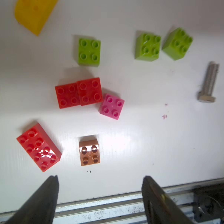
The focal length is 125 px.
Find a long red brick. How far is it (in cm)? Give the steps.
Location: (38, 147)
Opposite edges: (27, 130), (54, 165)
Size in the image = √((54 - 27)² + (165 - 130)²) = 44 px
Physical size ≈ 6.1 cm
Distance = focal length · physical size / size in the image = 125 · 6.1 / 44 = 17.3 cm
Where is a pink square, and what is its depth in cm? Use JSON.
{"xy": [111, 105], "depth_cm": 18.9}
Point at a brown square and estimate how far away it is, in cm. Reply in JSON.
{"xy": [89, 153], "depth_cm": 19.9}
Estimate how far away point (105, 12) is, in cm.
18.3
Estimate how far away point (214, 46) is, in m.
0.214
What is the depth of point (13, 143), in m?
0.194
